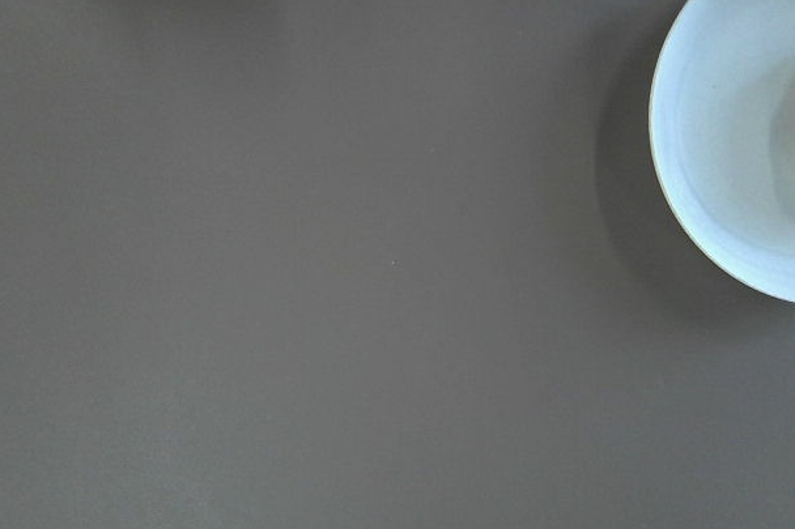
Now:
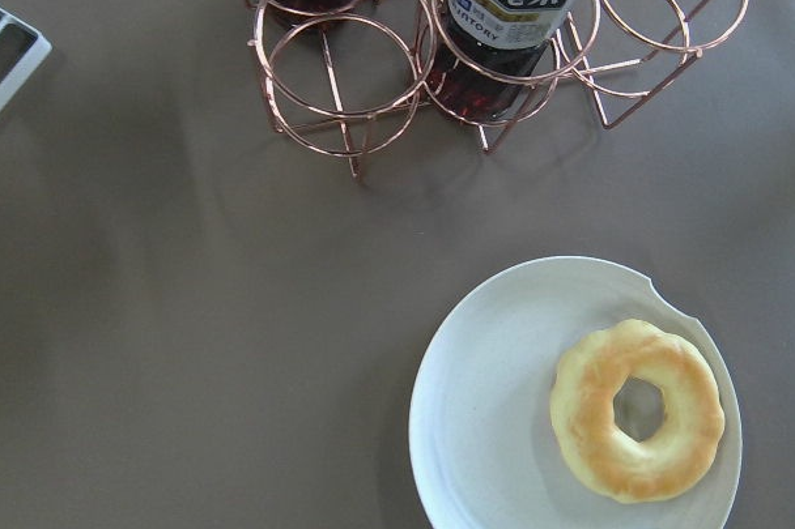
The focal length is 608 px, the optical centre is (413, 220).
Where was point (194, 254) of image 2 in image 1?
out of view
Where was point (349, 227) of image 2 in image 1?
out of view
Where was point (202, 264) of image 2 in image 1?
out of view
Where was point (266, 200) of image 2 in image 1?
out of view
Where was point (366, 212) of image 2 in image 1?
out of view
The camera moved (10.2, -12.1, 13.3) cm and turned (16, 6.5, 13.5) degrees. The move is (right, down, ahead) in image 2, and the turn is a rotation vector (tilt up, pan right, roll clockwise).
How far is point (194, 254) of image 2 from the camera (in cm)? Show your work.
Match in image 1: out of view, so can't triangulate
Depth by eye ≈ 27.0 cm
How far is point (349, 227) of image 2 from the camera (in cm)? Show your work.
Match in image 1: out of view, so can't triangulate
Depth by eye ≈ 28.6 cm
